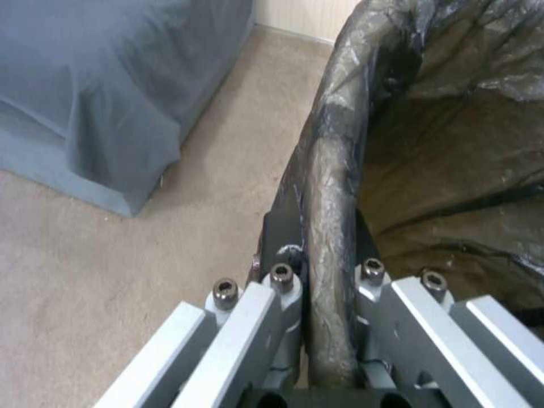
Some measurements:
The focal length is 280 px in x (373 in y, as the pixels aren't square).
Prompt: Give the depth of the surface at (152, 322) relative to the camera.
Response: around 50.1 centimetres

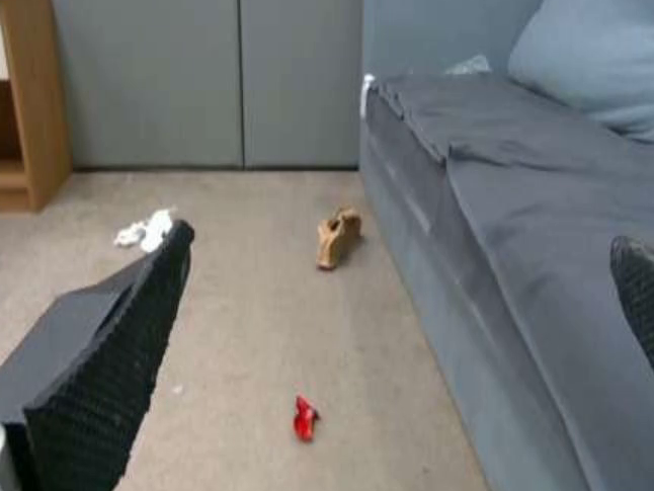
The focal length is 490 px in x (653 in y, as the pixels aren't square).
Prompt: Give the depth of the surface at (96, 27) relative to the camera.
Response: around 154.9 centimetres

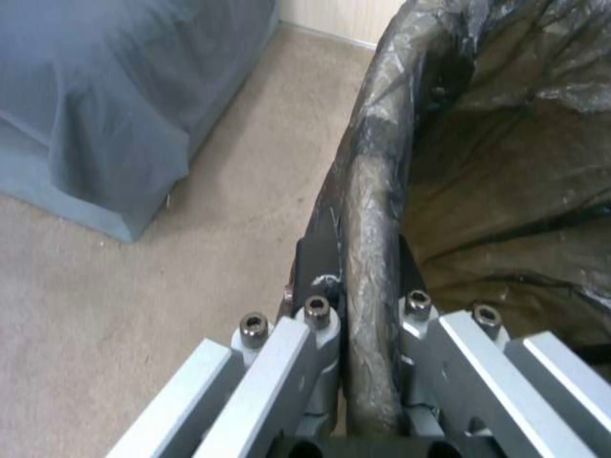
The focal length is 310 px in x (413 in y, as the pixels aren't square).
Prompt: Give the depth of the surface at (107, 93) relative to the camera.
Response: around 37.9 centimetres

